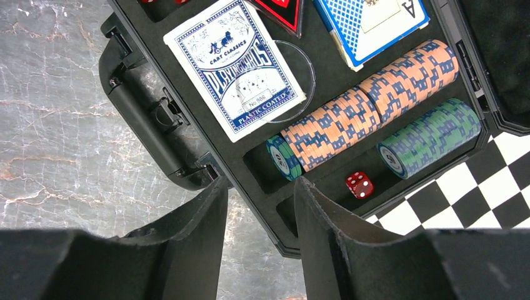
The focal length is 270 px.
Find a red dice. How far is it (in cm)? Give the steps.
Pixel: (359, 184)
Edges: (351, 175), (368, 196)
Apparent size = √((368 - 351)² + (196 - 175)²) = 27 px
Real size ≈ 2.3 cm
Depth = focal length × real size / apparent size = 270 × 2.3 / 27 = 23.0 cm
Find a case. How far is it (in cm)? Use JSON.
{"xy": [490, 87], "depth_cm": 21.7}
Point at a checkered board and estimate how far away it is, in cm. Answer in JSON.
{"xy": [477, 198], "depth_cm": 29.9}
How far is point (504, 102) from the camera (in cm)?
22.6
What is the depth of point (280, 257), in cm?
30.0
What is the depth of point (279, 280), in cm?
30.6
